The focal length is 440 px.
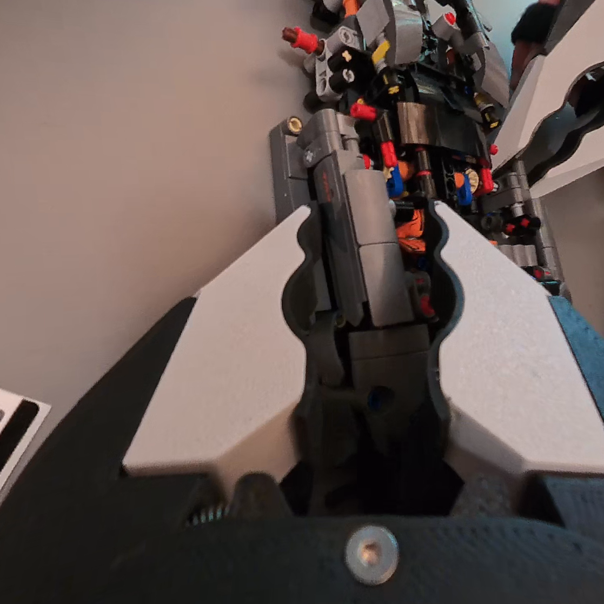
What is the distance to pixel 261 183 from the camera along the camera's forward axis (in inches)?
6.34

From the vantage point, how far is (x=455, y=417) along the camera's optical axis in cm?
6.8

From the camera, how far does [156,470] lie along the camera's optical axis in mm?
69

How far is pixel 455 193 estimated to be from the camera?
0.16 metres

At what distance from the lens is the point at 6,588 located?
6.1 centimetres

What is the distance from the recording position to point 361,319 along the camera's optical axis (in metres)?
0.12

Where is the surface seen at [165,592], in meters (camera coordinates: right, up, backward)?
(-0.013, -0.030, -0.053)

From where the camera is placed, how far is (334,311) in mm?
136

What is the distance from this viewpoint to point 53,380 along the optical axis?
12.7 cm

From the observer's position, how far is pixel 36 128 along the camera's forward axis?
128 millimetres

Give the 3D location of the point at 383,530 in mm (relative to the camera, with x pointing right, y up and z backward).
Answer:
(10, -27, -54)

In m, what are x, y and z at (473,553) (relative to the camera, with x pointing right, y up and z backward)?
(0.020, -0.028, -0.050)
